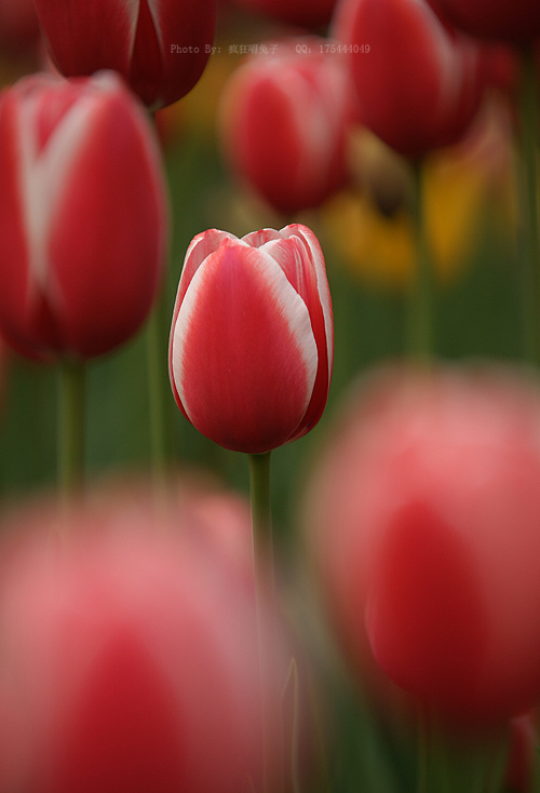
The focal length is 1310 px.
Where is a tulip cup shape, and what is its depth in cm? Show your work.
Location: (253, 337)
Edges: (246, 452), (257, 231)
Size in the image = √((257 − 246)² + (452 − 231)²) = 221 px
Actual size ≈ 6.2 cm
Distance = focal length × actual size ÷ size in the image = 1310 × 6.2 ÷ 221 = 36.8 cm
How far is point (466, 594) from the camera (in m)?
0.279
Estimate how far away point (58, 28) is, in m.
0.422
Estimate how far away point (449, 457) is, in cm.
27.6
